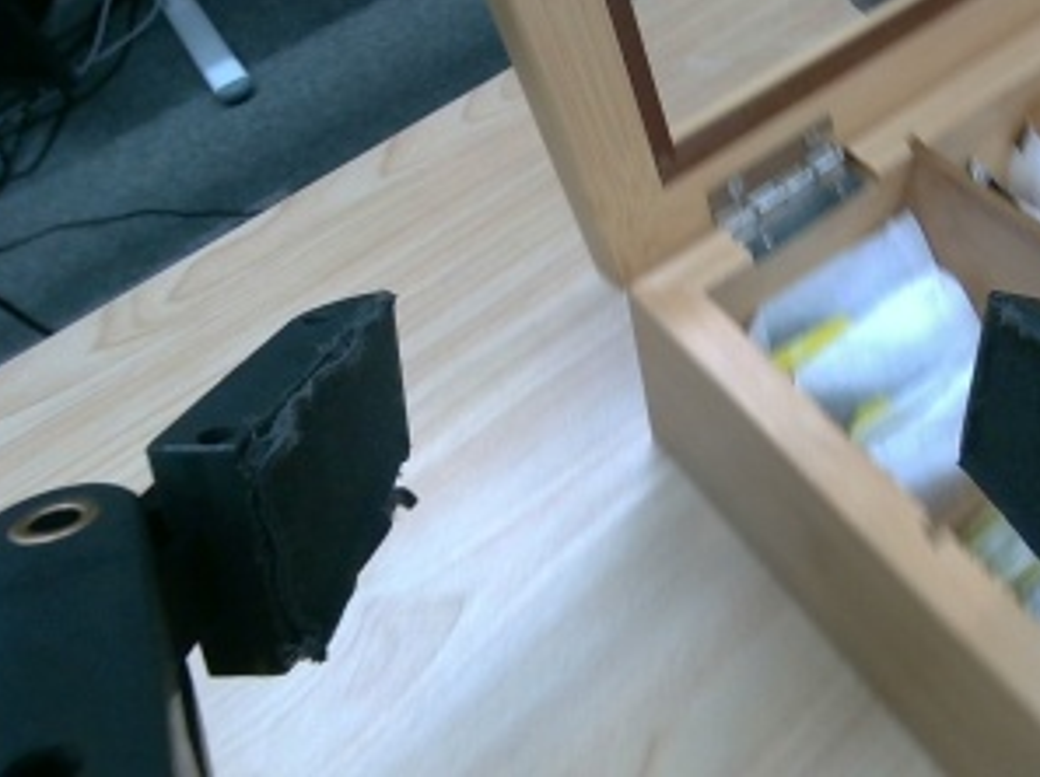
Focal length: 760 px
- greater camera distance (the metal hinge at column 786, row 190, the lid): The lid
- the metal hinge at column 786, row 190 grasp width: 19 millimeters
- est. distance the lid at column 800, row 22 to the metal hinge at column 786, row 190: 189 millimeters
